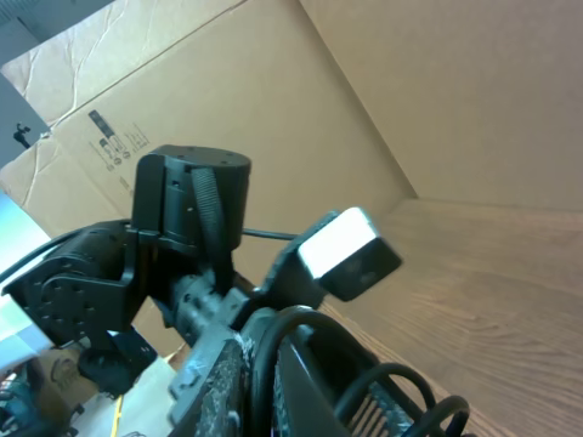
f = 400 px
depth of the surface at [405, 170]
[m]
Roughly 1.023 meters from the viewpoint.
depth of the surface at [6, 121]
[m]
Roughly 3.377 meters from the viewpoint.
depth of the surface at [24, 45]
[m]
Roughly 3.399 meters from the viewpoint.
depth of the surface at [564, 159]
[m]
Roughly 0.630 meters from the viewpoint.
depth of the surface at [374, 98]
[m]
Roughly 0.921 meters from the viewpoint.
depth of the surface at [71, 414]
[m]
Roughly 3.352 meters from the viewpoint.
